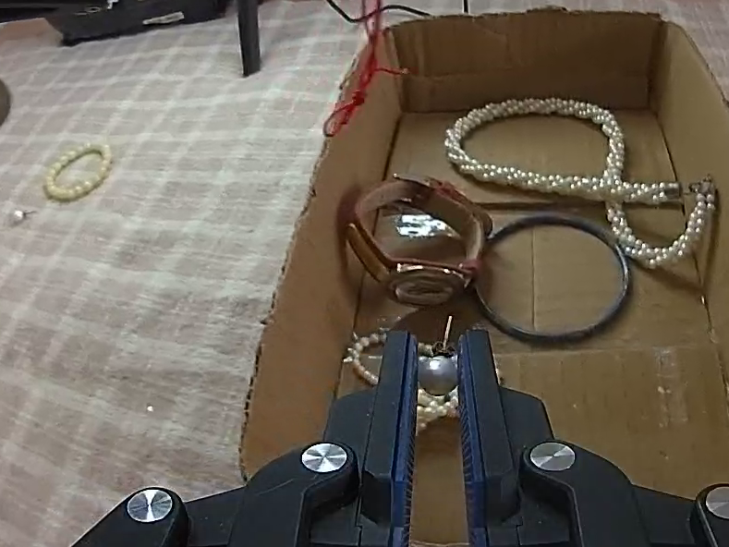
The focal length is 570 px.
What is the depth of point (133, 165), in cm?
34.7
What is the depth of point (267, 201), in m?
0.306
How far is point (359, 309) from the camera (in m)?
0.244
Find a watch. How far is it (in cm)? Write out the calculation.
Location: (414, 280)
Edges: (371, 188), (471, 284)
Apparent size = sqrt((471 - 371)^2 + (284 - 188)^2) = 139 px
Physical size: about 6.0 cm
Distance = focal length * physical size / apparent size = 570 * 6.0 / 139 = 24.6 cm
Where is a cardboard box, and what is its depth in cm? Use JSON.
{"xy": [697, 388], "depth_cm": 19.2}
